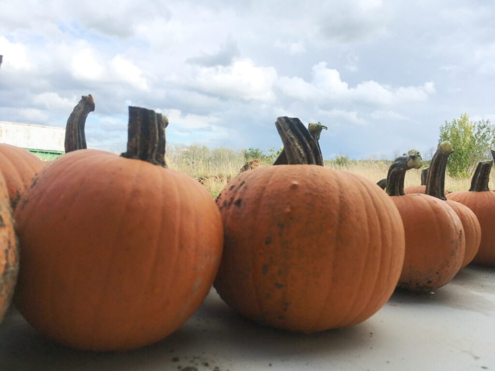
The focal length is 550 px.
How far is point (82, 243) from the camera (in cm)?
53.4
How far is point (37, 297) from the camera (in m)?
0.546
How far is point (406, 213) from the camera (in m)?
0.889
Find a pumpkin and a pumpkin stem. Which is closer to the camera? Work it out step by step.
Pumpkin: pixel (115, 243), depth ~ 53.7 cm
Pumpkin stem: pixel (146, 136), depth ~ 61.0 cm
Compare the depths: 53.7 < 61.0
Closer: pumpkin
